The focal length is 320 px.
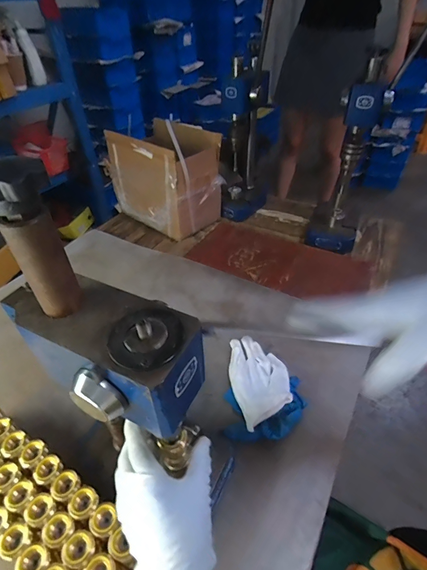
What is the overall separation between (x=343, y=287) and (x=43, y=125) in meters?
1.381

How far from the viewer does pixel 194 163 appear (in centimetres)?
82.6

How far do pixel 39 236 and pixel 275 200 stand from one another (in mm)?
919

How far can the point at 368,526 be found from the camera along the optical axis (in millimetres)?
445

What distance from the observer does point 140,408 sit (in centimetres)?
25.1

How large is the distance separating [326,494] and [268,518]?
0.083m

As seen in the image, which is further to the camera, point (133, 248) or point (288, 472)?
point (133, 248)

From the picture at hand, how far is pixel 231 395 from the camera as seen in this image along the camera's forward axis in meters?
0.531

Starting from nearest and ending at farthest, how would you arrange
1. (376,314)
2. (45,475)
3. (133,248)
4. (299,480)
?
(376,314), (45,475), (299,480), (133,248)

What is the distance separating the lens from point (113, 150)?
902 millimetres

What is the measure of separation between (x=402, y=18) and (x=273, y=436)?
162.4 cm

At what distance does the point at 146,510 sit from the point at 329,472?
10.91 inches

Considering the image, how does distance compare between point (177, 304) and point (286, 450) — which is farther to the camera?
point (177, 304)

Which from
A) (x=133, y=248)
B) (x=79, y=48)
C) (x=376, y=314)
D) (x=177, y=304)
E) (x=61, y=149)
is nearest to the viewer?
(x=376, y=314)

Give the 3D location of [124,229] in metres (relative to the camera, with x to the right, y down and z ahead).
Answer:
(-0.258, -0.160, 0.943)

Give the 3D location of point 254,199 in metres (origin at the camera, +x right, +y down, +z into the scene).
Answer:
(0.130, -0.273, 1.031)

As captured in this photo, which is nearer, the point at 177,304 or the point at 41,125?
the point at 177,304

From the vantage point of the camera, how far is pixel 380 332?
267 millimetres

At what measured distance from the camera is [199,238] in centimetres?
91.0

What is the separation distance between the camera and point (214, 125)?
7.020 ft

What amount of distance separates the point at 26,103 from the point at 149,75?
1.033 metres

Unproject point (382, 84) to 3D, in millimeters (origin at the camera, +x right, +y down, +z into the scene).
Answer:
(334, -398, 643)

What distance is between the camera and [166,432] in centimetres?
25.9
